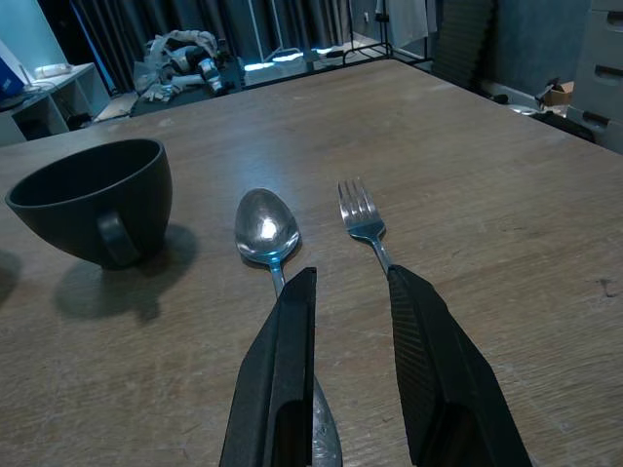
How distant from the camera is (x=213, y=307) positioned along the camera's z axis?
0.706ft

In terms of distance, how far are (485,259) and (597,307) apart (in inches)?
2.10

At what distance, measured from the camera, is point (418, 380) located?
0.07 m

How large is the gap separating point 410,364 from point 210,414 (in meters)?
0.11

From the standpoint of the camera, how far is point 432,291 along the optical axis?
0.09m

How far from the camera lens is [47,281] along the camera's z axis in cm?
26.7

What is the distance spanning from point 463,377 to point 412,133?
0.34 meters

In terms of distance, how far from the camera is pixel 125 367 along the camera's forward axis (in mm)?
191

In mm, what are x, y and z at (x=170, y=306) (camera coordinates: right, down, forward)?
(-79, 41, 222)

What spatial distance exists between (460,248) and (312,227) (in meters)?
0.09

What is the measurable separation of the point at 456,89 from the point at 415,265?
1.094ft

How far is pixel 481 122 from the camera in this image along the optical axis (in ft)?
1.22

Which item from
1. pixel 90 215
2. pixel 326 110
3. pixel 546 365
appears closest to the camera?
pixel 546 365

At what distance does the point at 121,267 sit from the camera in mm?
258

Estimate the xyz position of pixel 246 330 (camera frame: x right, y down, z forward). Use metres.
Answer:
(-0.032, 0.048, 0.197)

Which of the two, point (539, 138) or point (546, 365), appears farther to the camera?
point (539, 138)

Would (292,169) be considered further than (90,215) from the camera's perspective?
Yes

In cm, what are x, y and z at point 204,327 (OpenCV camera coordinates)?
(-5.5, 4.8, 20.4)

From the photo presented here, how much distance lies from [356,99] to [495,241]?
1.086ft

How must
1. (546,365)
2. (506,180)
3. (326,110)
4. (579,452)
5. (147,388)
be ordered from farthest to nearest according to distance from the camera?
(326,110)
(506,180)
(147,388)
(546,365)
(579,452)

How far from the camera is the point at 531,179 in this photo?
26.9 centimetres

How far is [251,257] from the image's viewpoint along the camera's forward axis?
23.8cm

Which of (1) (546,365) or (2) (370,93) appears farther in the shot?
(2) (370,93)
